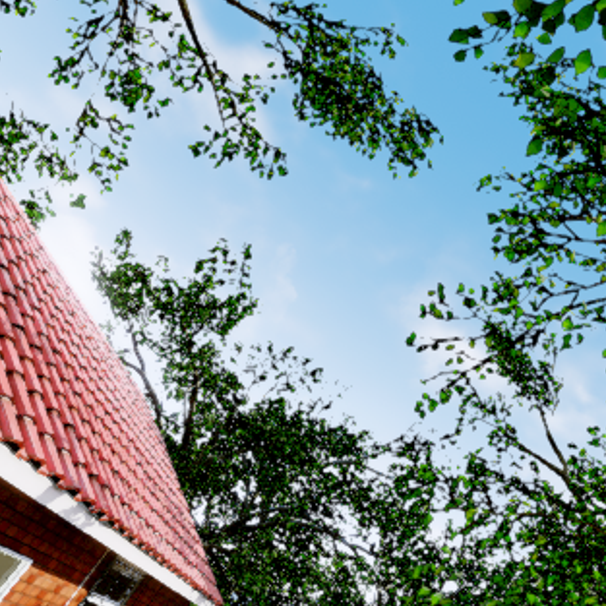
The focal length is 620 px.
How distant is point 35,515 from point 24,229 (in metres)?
5.17

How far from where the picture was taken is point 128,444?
43.4 feet

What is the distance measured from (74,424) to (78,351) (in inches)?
120

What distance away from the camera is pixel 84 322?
14.1m

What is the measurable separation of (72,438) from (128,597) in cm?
590

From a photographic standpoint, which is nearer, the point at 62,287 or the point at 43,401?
the point at 43,401

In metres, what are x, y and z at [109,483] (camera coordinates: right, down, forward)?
(-2.63, 2.48, 10.21)

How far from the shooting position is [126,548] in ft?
34.7

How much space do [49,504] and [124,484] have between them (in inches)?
131

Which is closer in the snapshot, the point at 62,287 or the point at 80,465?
the point at 80,465

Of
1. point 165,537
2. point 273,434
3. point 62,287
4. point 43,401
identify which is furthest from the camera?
point 273,434

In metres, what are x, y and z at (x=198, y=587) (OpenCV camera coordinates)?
(-1.99, 5.93, 15.09)

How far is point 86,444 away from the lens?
9.59m

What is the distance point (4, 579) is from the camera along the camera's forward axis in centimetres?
937

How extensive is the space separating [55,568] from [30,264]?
4.52 metres

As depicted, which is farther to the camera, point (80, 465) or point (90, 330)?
point (90, 330)

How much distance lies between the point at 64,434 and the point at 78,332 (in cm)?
452

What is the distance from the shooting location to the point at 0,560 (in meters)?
11.7

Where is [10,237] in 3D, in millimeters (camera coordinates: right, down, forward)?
(-4357, -1151, 10612)

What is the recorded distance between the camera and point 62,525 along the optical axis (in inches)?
390

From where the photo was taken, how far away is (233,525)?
109 ft

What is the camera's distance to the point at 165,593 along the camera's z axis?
15.5 m

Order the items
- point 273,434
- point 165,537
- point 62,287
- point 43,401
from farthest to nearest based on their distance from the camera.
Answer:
point 273,434
point 62,287
point 165,537
point 43,401
